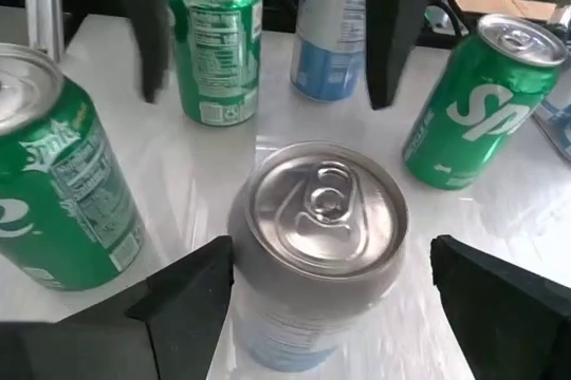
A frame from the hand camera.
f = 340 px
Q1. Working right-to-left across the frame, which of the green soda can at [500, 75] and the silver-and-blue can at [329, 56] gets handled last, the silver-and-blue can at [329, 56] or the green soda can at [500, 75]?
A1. the silver-and-blue can

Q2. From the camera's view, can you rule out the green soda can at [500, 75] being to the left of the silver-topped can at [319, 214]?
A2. yes

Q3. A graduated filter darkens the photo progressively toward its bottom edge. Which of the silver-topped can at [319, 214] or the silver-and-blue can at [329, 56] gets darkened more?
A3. the silver-topped can

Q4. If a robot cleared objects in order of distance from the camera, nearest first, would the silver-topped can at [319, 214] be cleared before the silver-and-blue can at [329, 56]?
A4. yes

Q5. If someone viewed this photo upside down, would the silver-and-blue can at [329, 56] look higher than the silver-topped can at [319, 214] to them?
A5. no

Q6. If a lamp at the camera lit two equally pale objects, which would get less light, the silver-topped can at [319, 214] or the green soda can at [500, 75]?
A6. the green soda can

